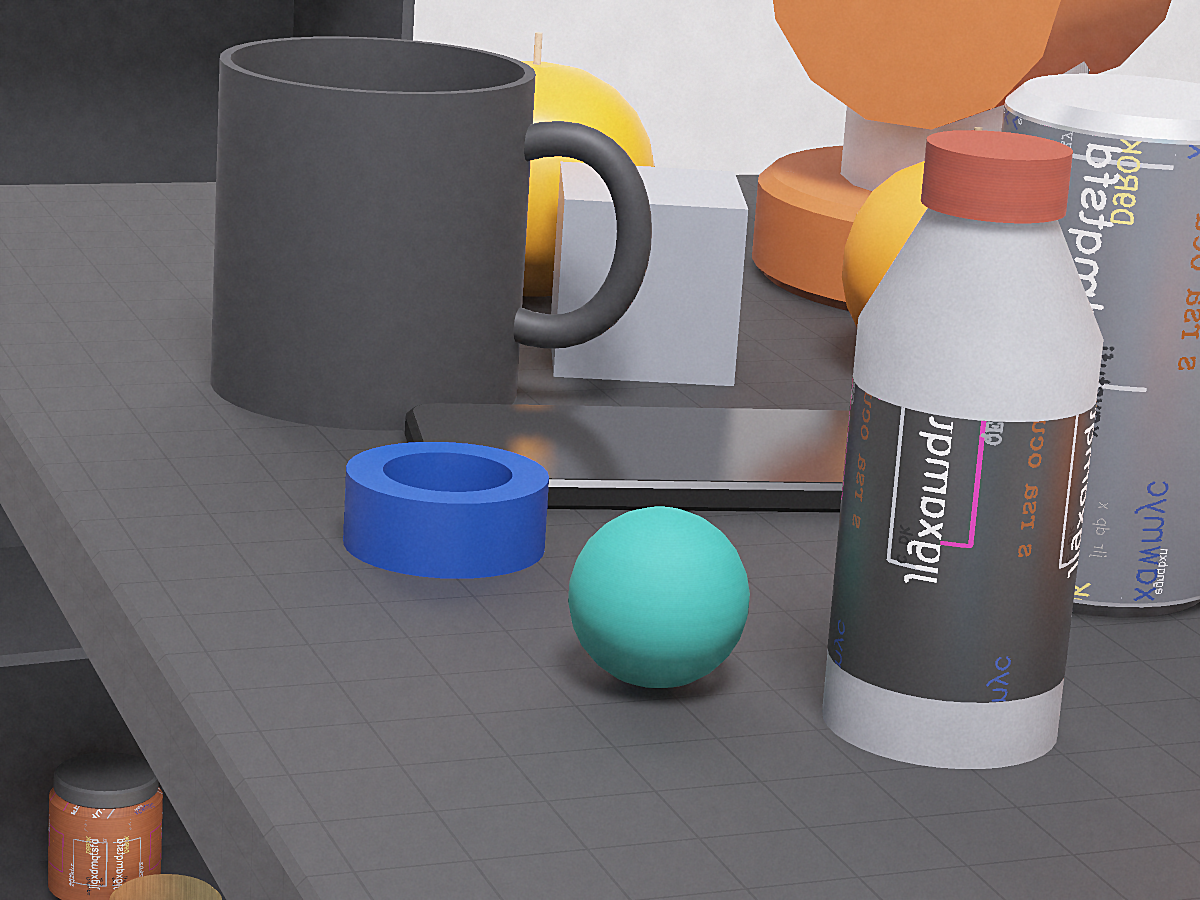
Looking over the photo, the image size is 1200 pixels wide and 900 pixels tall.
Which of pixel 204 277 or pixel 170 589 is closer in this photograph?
pixel 170 589

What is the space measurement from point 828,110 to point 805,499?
9.322 feet

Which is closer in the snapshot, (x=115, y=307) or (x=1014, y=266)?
(x=1014, y=266)

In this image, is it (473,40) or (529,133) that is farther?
(473,40)

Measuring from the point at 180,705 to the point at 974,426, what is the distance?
0.588 ft

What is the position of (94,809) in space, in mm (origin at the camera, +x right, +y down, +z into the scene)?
(-386, 275, 2334)

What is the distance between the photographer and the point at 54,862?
2.361 metres

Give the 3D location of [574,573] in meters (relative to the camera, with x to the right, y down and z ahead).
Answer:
(-0.006, 0.027, 0.667)

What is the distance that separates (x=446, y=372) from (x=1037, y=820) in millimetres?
284

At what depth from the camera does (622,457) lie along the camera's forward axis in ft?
2.658

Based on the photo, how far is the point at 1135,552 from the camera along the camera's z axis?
0.730m

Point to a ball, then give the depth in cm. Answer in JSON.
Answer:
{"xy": [658, 597], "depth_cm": 65.1}

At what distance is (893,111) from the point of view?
39.25 inches

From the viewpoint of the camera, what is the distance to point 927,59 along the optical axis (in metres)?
0.987

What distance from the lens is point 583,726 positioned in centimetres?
65.0

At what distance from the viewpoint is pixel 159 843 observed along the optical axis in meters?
2.378

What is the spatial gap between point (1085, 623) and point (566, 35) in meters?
2.749

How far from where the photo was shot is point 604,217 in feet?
2.948

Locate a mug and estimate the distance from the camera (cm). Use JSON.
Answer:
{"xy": [390, 228], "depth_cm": 83.1}
